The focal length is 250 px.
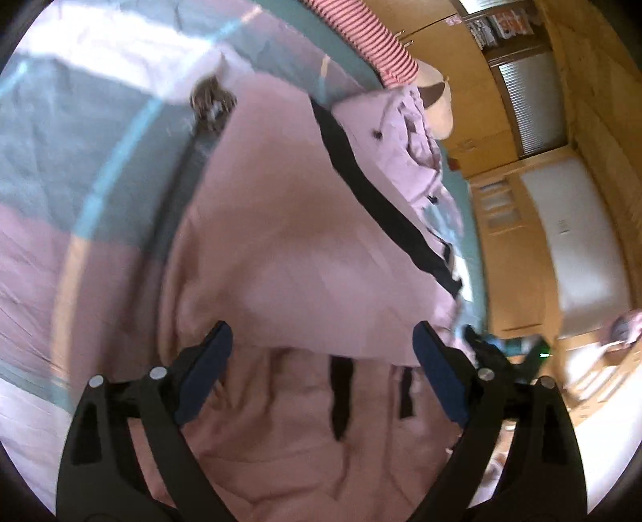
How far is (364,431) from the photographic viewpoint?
22.7cm

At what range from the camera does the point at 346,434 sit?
8.07 inches

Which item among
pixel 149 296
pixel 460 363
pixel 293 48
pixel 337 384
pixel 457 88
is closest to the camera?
pixel 460 363

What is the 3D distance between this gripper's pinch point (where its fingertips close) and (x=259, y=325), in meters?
0.052

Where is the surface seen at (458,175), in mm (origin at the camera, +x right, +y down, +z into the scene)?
(852, -500, 1307)

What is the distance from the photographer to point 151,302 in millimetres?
144

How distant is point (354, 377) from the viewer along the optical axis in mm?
239

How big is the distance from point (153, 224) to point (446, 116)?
3.299 feet

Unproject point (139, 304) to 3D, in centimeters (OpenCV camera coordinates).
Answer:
(-12.7, 3.4, 13.6)

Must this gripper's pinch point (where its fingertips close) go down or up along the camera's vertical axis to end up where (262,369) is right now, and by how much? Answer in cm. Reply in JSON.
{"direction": "down", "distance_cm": 4.2}

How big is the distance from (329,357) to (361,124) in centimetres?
31.8

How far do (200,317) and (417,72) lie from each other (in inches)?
37.66

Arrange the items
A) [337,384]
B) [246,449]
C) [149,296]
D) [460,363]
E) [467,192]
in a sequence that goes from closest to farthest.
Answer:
[460,363]
[246,449]
[149,296]
[337,384]
[467,192]

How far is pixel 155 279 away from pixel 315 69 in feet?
1.524

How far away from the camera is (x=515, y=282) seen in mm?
1053

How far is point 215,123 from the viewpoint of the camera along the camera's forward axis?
0.211 metres

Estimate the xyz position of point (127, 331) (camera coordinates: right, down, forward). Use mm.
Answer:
(-132, 52, 125)

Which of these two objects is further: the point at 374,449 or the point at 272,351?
the point at 374,449

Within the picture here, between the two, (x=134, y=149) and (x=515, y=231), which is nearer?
(x=134, y=149)

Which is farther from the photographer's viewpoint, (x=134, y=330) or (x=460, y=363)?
(x=134, y=330)

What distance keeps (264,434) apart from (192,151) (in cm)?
23.8

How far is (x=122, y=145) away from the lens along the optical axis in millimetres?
140

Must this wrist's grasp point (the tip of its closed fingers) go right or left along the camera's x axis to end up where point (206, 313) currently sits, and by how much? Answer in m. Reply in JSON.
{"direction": "left", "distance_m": 0.071}

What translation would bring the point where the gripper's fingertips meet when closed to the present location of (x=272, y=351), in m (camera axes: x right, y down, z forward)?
(-0.036, 0.035, 0.041)

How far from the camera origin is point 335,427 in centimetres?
19.5

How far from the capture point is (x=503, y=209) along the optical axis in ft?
4.033

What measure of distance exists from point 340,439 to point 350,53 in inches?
35.68
